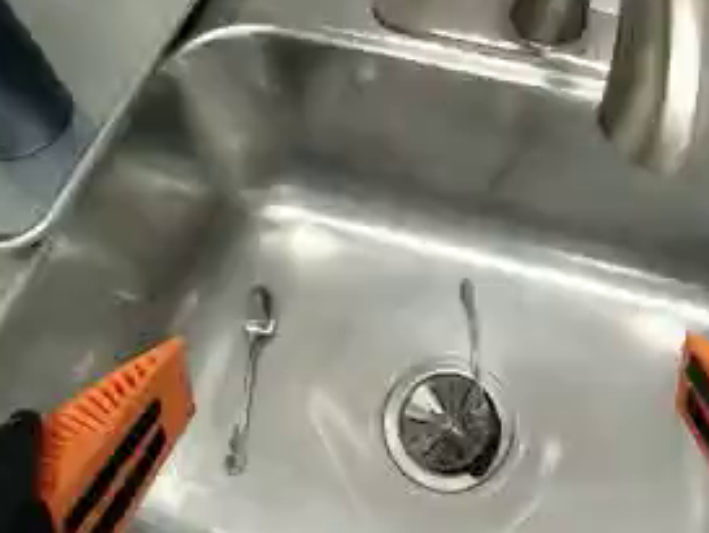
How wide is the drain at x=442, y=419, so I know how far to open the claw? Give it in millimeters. about 110mm
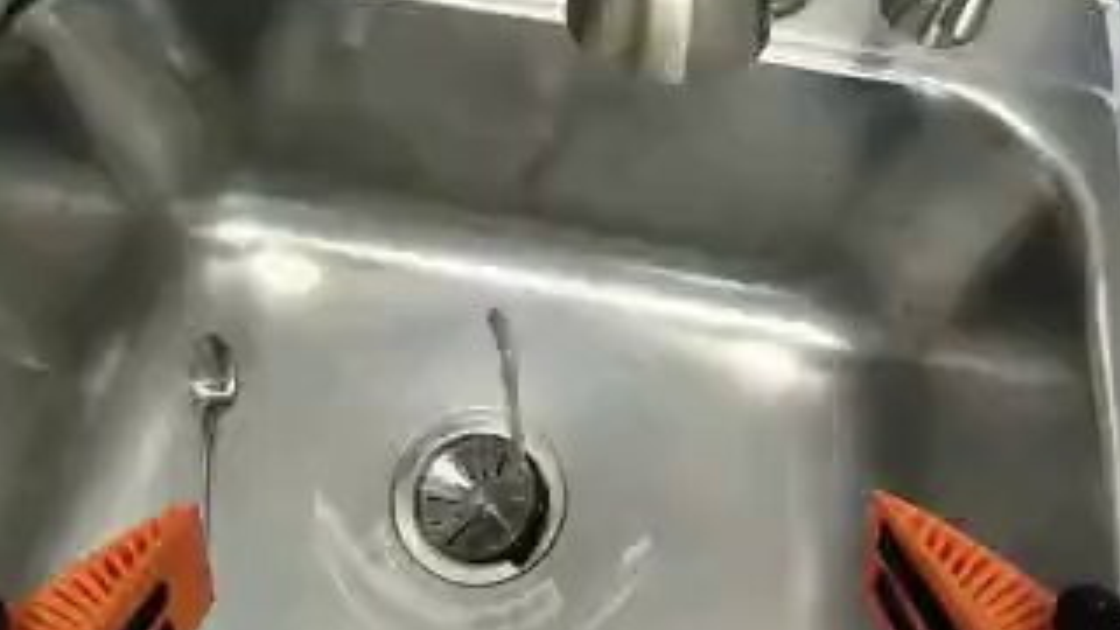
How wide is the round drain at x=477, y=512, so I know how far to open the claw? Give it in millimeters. about 111mm
